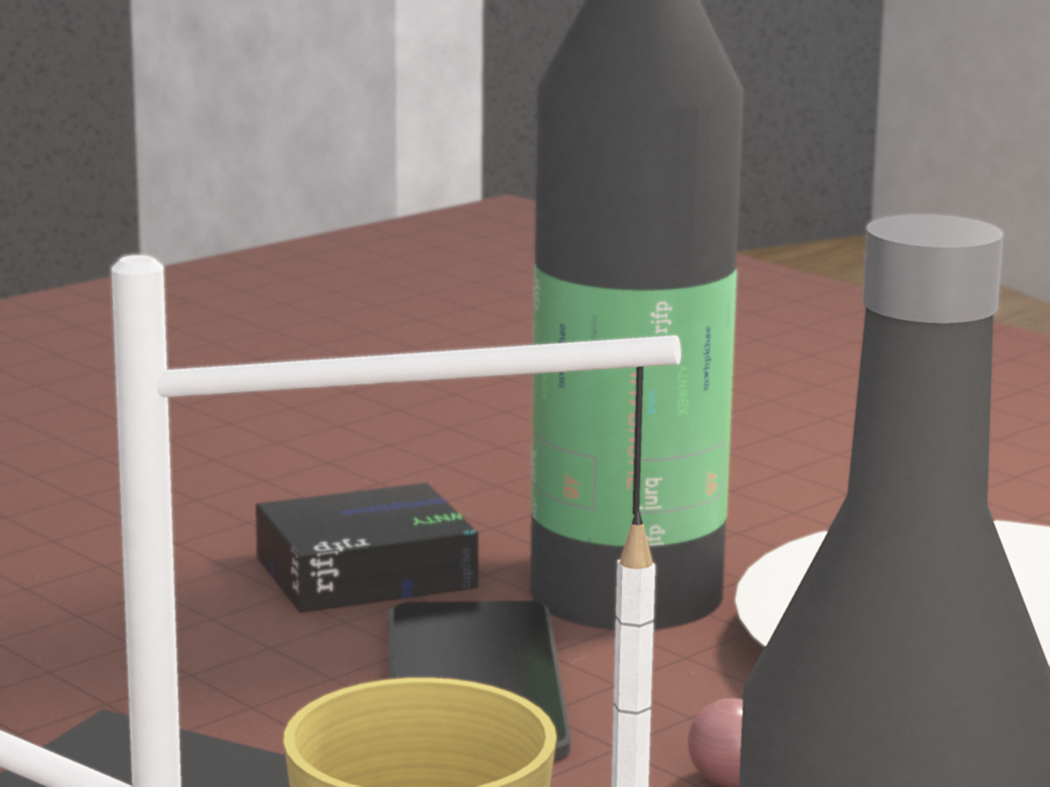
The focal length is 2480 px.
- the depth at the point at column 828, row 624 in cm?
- 56.3 cm
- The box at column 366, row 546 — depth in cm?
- 110.6 cm
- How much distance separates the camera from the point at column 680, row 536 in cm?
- 108.2 cm
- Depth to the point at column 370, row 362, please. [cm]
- 54.5 cm
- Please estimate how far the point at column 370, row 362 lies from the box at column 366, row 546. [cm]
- 56.8 cm
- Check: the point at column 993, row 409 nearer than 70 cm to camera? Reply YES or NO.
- NO
